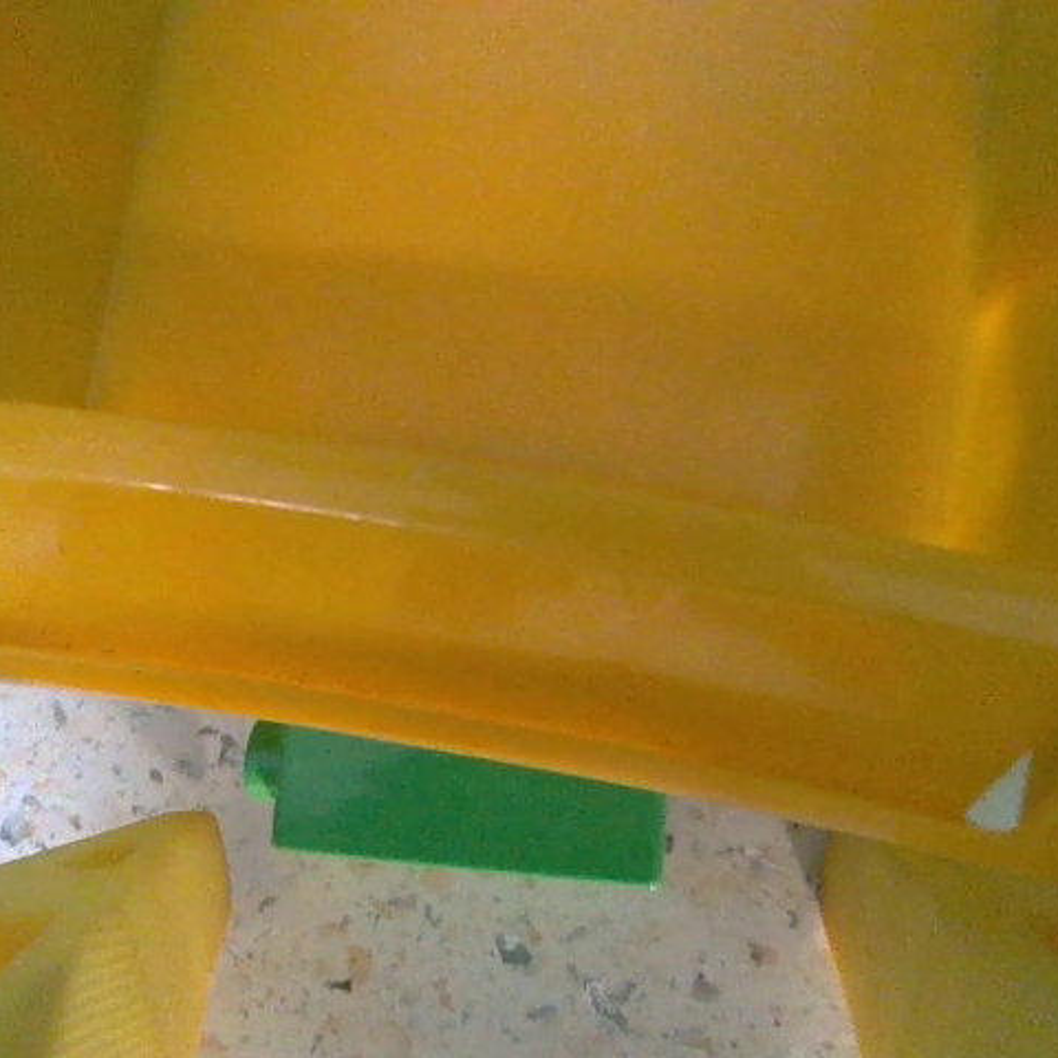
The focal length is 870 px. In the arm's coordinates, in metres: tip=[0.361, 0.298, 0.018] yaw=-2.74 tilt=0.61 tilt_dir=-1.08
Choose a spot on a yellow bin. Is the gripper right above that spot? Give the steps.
Yellow bin: at (530, 287)
Spot straight below the gripper: (523, 858)
Error right in the image ≈ 0.002 m
Error up in the image ≈ 0.066 m
Image right, in the arm's axes = (cos(yaw), sin(yaw)) = (cos(-2.74), sin(-2.74)) = (-0.920, -0.391)
Image up, in the arm's axes = (-sin(yaw), cos(yaw)) = (0.391, -0.920)
Move = error right * image right + error up * image up = 0.002 * (-0.920, -0.391) + 0.066 * (0.391, -0.920) = (0.024, -0.062) m
New position = tip + move = (0.361, 0.298) + (0.024, -0.062) = (0.385, 0.236) m
Length of the move = sqrt(0.024^2 + (-0.062)^2) = 0.066 m
Lined up (within 0.02 m)? 0.066 >= 0.02, so no
